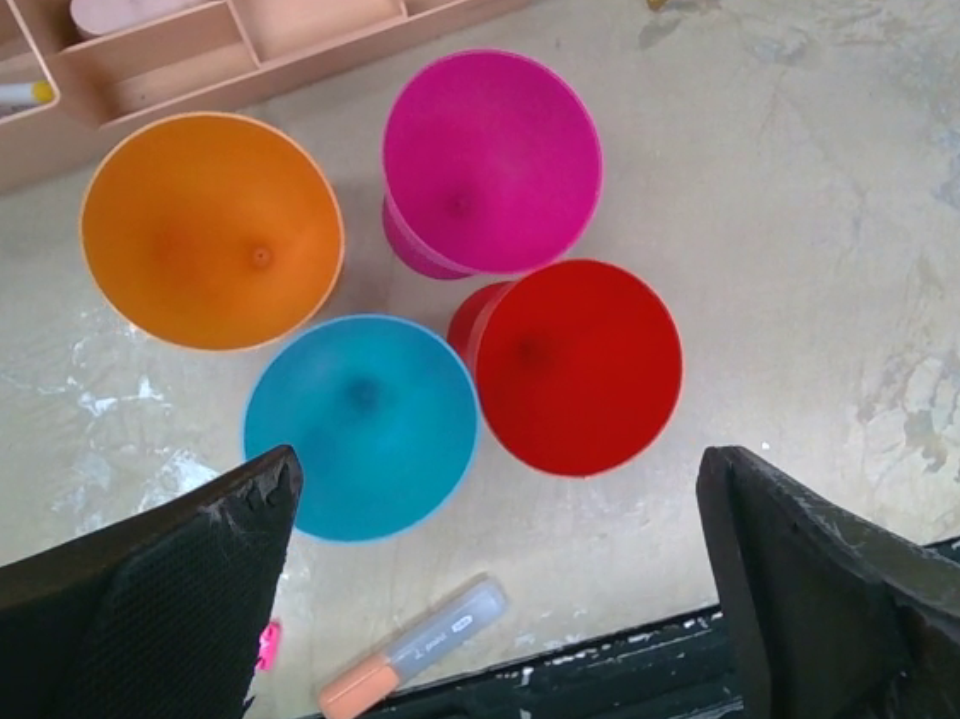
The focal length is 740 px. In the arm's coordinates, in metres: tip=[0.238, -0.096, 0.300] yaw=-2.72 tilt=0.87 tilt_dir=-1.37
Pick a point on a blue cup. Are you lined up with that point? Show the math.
Blue cup: at (364, 397)
Where the gripper would land if lowered straight down: (432, 397)
Offset right in the image ~ -0.029 m
Offset up in the image ~ -0.003 m
Image right, in the arm's axes = (cos(yaw), sin(yaw)) = (cos(-2.72), sin(-2.72)) = (-0.912, -0.409)
Image up, in the arm's axes = (-sin(yaw), cos(yaw)) = (0.409, -0.912)
Move = offset right * image right + offset up * image up = -0.029 * (-0.912, -0.409) + (-0.003) * (0.409, -0.912) = (0.025, 0.015) m
Goal = tip + move = (0.238, -0.096) + (0.025, 0.015) = (0.263, -0.081) m
Distance to move = sqrt(0.025**2 + 0.015**2) = 0.029 m
Lined up (within 0.02 m)? 0.029 >= 0.02, so no
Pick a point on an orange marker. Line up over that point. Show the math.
Orange marker: at (369, 682)
Where the gripper would land if lowered straight down: (432, 397)
Offset right in the image ~ -0.026 m
Offset up in the image ~ -0.167 m
Image right, in the arm's axes = (cos(yaw), sin(yaw)) = (cos(-2.72), sin(-2.72)) = (-0.912, -0.409)
Image up, in the arm's axes = (-sin(yaw), cos(yaw)) = (0.409, -0.912)
Move = offset right * image right + offset up * image up = -0.026 * (-0.912, -0.409) + (-0.167) * (0.409, -0.912) = (-0.045, 0.163) m
Goal = tip + move = (0.238, -0.096) + (-0.045, 0.163) = (0.193, 0.067) m
Distance to move = sqrt((-0.045)**2 + 0.163**2) = 0.169 m
Lined up before moving (within 0.02 m)? 0.169 >= 0.02, so no
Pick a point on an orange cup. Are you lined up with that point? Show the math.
Orange cup: at (213, 242)
Where the gripper would land if lowered straight down: (432, 397)
Offset right in the image ~ -0.096 m
Offset up in the image ~ 0.069 m
Image right, in the arm's axes = (cos(yaw), sin(yaw)) = (cos(-2.72), sin(-2.72)) = (-0.912, -0.409)
Image up, in the arm's axes = (-sin(yaw), cos(yaw)) = (0.409, -0.912)
Move = offset right * image right + offset up * image up = -0.096 * (-0.912, -0.409) + 0.069 * (0.409, -0.912) = (0.116, -0.024) m
Goal = tip + move = (0.238, -0.096) + (0.116, -0.024) = (0.354, -0.120) m
Distance to move = sqrt(0.116**2 + (-0.024)**2) = 0.118 m
Lined up (within 0.02 m)? 0.118 >= 0.02, so no
